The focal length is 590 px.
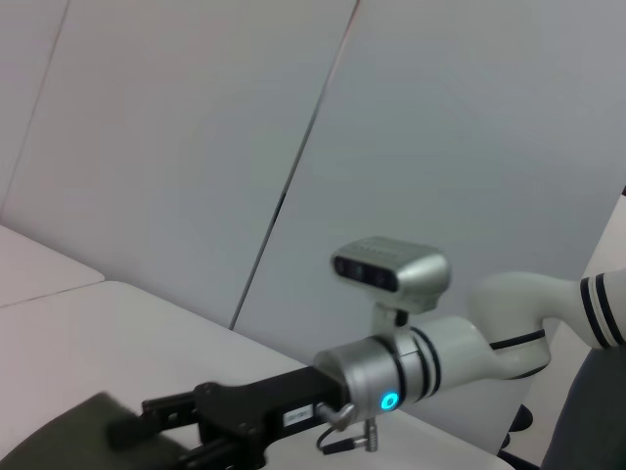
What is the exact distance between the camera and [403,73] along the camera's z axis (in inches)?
28.89

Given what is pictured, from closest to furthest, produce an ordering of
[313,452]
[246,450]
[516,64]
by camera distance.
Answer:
[246,450] < [313,452] < [516,64]

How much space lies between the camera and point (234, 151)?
0.784 metres

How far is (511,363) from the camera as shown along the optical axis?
0.515m

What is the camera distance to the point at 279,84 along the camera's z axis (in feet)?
2.503

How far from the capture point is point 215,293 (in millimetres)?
808

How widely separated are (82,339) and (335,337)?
318mm

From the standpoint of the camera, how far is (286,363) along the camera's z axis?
76.0cm

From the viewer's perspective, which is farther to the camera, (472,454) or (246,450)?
(472,454)

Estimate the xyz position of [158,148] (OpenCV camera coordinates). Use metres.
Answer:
(-0.198, -0.121, 0.802)

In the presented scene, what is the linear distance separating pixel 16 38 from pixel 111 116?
17.2 cm

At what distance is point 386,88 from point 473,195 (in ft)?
0.558

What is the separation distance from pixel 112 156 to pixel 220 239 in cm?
18.7

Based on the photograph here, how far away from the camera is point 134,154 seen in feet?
2.655

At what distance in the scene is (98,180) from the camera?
82.3 centimetres

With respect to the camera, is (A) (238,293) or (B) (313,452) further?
(A) (238,293)

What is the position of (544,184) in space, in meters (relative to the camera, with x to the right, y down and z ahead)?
(0.285, -0.065, 0.720)

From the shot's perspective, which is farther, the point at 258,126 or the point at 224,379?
the point at 258,126

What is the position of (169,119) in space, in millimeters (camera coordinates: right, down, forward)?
(-182, -158, 795)

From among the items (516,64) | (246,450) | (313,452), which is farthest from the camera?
(516,64)

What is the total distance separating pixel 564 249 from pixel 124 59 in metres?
0.611

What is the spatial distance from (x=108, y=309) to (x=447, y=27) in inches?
20.72

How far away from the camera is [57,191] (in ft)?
2.746
